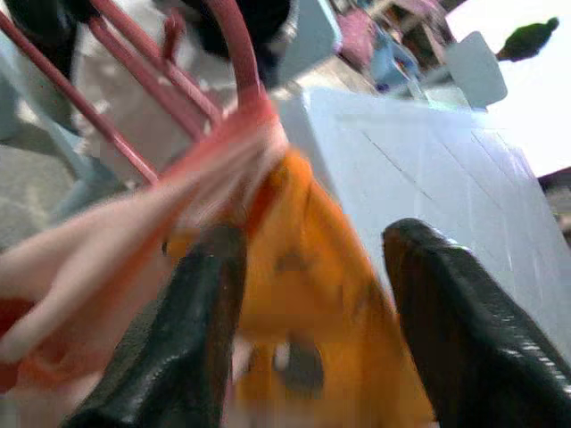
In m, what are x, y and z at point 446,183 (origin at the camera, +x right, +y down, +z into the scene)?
(0.172, -0.030, 0.386)

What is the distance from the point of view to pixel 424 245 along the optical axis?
0.079 metres

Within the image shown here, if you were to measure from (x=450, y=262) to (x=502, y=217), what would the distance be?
0.521 meters

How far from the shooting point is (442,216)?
13.63 inches

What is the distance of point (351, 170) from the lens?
25.1 centimetres

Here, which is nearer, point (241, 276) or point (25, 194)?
point (241, 276)

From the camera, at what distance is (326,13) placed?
1.820 feet

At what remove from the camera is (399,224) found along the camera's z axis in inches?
3.82

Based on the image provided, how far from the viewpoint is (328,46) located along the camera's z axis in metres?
0.572

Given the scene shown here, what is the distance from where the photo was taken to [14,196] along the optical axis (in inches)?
31.42

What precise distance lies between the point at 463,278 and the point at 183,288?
0.171ft

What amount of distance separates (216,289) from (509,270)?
19.44 inches

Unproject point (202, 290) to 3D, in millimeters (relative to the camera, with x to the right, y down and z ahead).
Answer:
(-16, 15, 66)

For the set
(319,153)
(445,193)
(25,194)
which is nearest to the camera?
(319,153)

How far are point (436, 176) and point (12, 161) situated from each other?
907 mm

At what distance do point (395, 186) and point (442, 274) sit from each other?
0.234 meters

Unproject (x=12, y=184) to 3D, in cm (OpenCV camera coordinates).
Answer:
(-62.2, -6.0, 80.2)

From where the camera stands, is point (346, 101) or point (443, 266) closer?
point (443, 266)

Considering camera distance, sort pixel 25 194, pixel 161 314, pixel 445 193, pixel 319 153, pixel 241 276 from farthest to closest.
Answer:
pixel 25 194 → pixel 445 193 → pixel 319 153 → pixel 241 276 → pixel 161 314

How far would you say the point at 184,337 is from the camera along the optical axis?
0.058 meters

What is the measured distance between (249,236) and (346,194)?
0.143 meters

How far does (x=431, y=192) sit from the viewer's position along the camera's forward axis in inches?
13.64

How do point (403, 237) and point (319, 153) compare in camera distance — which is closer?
point (403, 237)
